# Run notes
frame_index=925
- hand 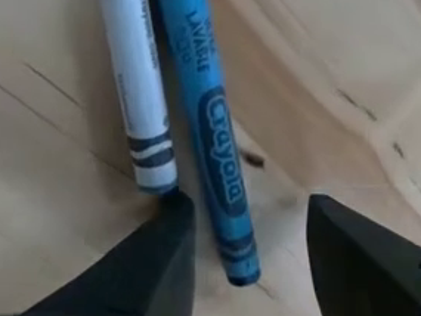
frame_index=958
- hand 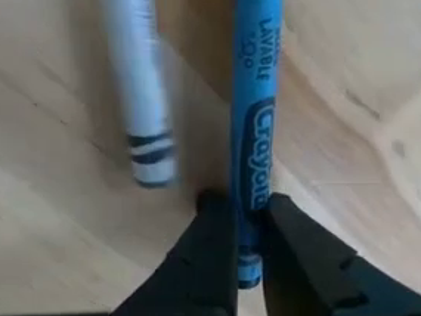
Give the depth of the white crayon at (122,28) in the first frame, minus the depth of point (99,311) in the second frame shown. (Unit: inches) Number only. -1.7
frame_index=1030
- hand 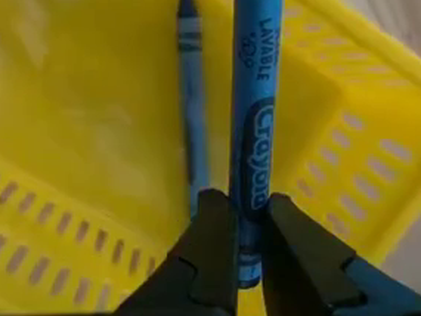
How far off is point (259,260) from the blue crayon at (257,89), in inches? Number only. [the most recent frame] 1.3
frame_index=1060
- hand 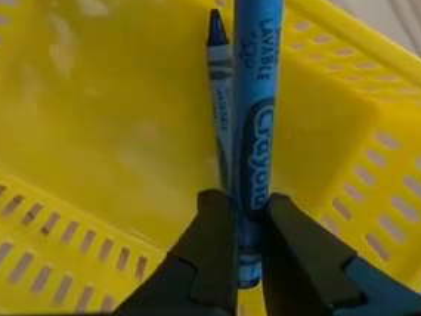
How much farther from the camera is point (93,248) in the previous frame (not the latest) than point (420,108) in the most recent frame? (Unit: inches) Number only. 0.9
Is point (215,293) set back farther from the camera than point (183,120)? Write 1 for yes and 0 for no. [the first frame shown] 1
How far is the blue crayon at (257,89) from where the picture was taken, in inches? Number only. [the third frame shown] 3.5
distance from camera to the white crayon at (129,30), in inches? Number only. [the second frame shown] 3.1
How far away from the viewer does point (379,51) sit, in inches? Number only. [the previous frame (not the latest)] 4.6
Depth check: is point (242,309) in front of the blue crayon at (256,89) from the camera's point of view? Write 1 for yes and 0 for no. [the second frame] 0
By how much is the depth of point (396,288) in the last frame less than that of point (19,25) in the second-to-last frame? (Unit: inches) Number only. 3.7
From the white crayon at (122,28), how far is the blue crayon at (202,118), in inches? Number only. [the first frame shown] 0.9
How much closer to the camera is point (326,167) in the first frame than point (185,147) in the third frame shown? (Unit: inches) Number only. 2.3
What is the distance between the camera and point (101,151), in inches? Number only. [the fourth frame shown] 6.9
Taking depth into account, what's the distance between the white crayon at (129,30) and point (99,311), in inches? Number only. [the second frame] 3.1
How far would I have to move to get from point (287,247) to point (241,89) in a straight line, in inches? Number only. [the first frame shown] 1.7
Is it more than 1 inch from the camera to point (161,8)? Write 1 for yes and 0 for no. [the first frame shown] 1
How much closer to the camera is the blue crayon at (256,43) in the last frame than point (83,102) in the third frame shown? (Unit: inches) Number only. 3.3
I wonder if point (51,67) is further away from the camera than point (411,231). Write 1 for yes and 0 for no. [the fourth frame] 1
